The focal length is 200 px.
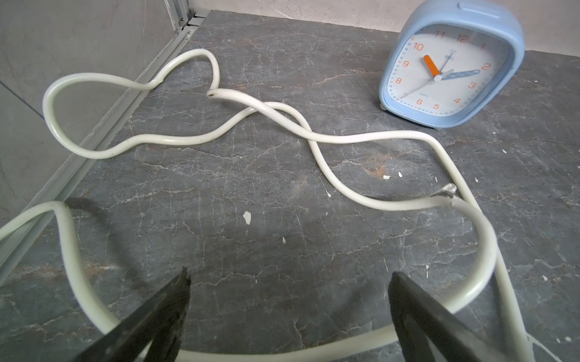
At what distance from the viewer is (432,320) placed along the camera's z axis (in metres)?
0.068

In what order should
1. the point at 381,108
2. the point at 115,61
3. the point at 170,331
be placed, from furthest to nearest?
the point at 115,61 → the point at 381,108 → the point at 170,331

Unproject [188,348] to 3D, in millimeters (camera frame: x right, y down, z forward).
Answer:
(-59, 97, 120)

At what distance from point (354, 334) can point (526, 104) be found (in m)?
0.330

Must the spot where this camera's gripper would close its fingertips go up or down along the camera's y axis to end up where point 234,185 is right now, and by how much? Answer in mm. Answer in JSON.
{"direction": "up", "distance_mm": 41}

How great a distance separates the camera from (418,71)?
190 mm

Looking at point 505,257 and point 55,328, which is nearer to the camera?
point 55,328

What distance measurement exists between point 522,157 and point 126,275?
0.362 metres

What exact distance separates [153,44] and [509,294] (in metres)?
0.492

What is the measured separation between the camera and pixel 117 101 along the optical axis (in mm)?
221

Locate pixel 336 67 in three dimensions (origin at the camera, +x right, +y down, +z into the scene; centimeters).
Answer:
(6.2, -12.9, 26.5)

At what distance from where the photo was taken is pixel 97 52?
0.818 feet

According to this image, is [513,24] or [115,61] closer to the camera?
[513,24]

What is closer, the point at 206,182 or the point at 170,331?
the point at 170,331

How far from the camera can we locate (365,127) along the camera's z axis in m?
0.214

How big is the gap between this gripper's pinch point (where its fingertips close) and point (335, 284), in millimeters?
59

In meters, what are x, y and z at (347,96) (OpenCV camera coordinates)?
(0.069, -0.083, 0.236)

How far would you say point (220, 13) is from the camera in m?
0.329

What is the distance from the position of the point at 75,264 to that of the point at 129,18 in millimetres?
323

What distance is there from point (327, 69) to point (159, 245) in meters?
0.254

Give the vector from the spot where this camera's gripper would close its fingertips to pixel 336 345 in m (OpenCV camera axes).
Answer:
(0.028, 0.044, 0.023)

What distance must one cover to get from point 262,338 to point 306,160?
0.422ft

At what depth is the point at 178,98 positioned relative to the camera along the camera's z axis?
22.3cm

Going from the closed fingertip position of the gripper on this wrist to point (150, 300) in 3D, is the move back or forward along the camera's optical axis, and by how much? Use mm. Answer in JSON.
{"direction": "back", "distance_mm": 17}

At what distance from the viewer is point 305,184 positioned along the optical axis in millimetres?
177

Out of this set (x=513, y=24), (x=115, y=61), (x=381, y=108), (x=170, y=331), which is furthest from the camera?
(x=115, y=61)

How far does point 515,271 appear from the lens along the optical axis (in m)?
0.149
